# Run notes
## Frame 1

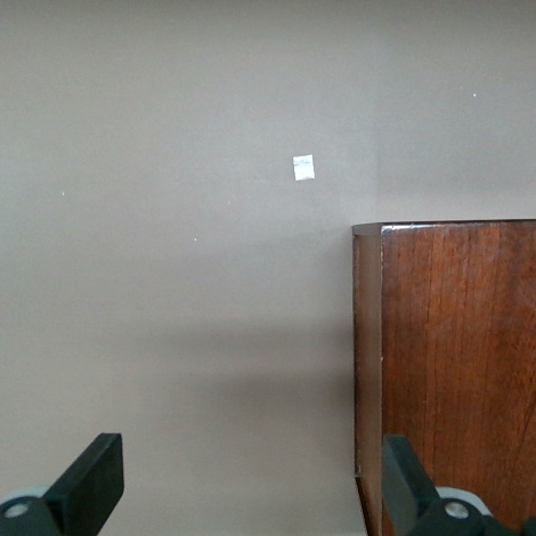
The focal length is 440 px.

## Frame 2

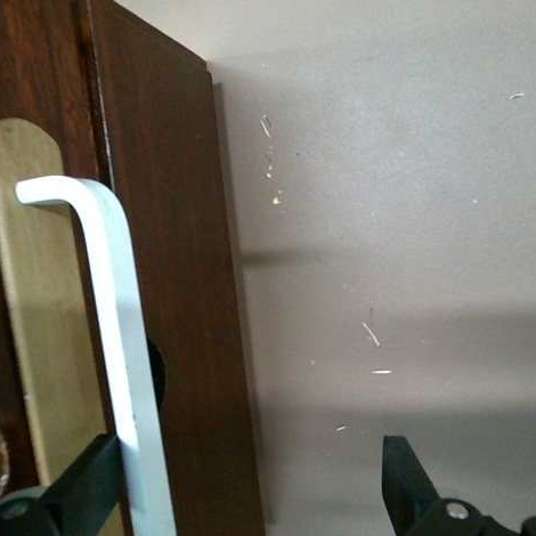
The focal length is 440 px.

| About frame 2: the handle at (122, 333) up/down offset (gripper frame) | 0.05 metres up |
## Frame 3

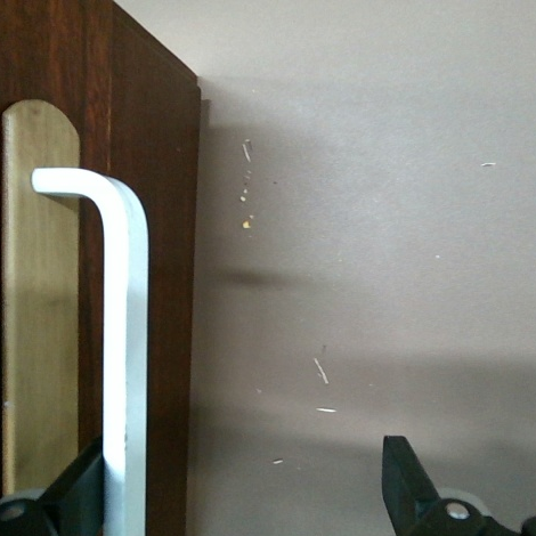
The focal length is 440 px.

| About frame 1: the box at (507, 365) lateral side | Right |
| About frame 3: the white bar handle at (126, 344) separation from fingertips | 0.06 metres |
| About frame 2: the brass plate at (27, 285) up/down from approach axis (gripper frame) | 0.06 metres up |
